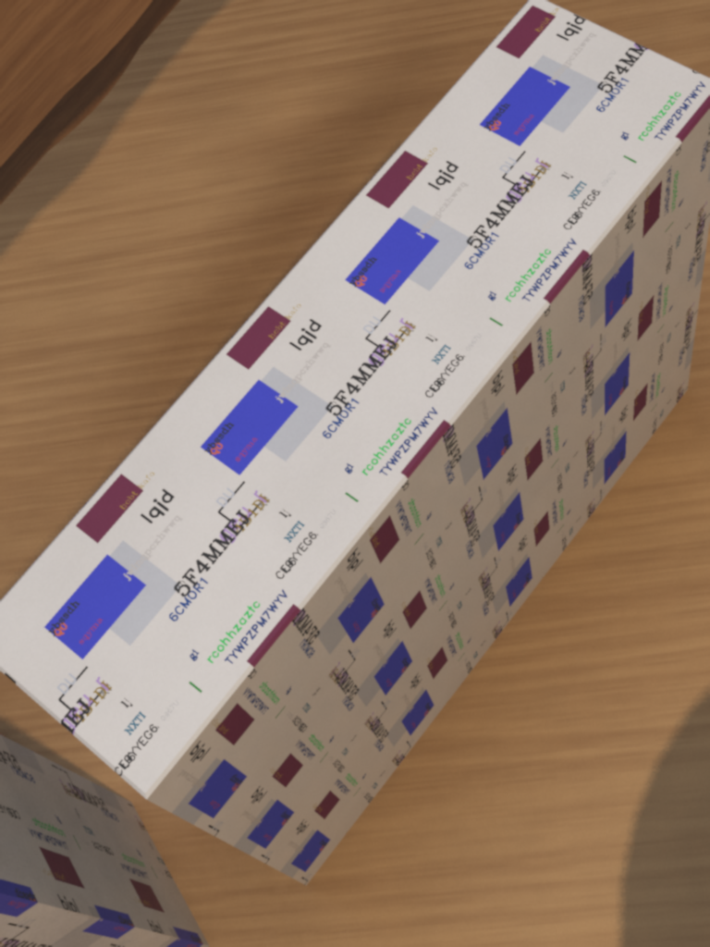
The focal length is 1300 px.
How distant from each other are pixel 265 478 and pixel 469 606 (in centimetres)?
11.4

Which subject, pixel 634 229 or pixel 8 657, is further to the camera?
pixel 634 229

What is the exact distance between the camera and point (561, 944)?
39.4 cm

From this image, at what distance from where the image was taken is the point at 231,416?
0.30m

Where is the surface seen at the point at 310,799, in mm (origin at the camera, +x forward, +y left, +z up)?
(364, 13, -91)

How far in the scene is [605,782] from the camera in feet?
1.35

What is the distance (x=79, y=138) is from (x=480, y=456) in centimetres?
31.2

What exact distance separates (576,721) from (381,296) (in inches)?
7.07

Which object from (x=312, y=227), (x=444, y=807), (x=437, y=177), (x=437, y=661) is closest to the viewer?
(x=437, y=177)

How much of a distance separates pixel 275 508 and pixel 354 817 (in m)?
0.16

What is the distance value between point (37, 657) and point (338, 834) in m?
0.16

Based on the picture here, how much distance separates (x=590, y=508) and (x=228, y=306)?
0.539 feet

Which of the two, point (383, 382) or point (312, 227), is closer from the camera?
point (383, 382)

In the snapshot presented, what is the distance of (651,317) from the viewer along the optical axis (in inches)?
14.62

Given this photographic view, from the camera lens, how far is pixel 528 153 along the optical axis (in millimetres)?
315

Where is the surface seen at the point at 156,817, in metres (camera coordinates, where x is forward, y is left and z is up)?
(0.432, 0.066, -0.114)

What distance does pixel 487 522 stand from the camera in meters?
0.35

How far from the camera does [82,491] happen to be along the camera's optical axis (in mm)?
485

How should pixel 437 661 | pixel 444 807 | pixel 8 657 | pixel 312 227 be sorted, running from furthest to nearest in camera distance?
1. pixel 312 227
2. pixel 444 807
3. pixel 437 661
4. pixel 8 657

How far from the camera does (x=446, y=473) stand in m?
0.31

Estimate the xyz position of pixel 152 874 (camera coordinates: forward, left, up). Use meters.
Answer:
(0.399, 0.062, -0.123)

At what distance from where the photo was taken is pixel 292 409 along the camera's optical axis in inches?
11.73
